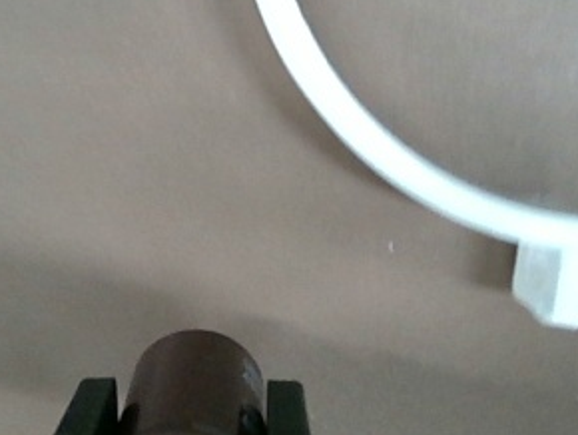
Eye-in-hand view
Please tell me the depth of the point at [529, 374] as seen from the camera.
Approximately 21 cm.
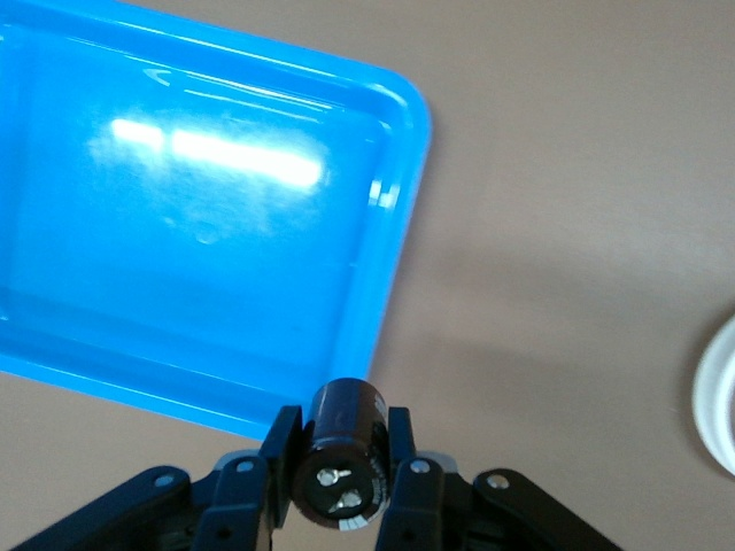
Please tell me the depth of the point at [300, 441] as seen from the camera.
Approximately 15 cm.
